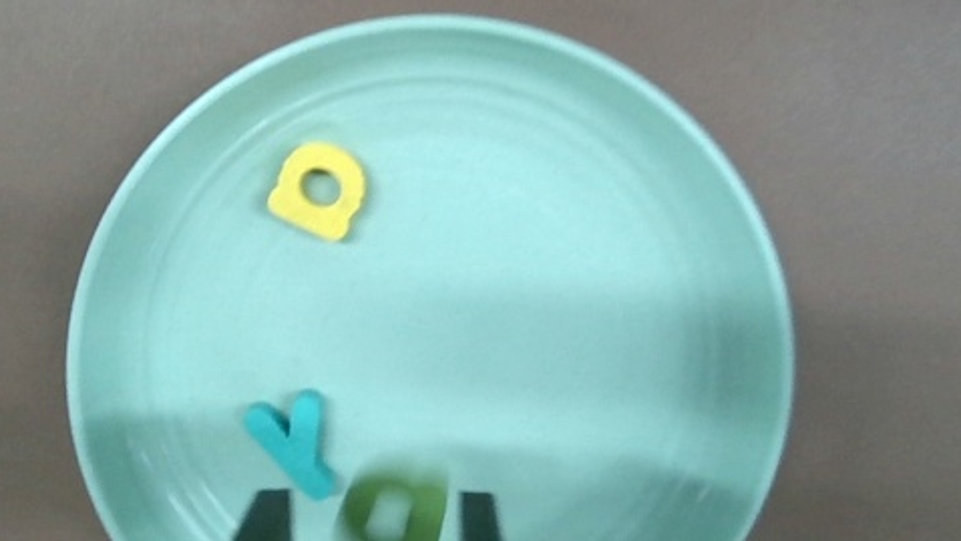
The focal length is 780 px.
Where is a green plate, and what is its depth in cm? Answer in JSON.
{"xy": [547, 318], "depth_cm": 23.1}
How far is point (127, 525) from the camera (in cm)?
21.8
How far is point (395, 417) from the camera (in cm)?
23.3
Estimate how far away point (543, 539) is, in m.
0.239
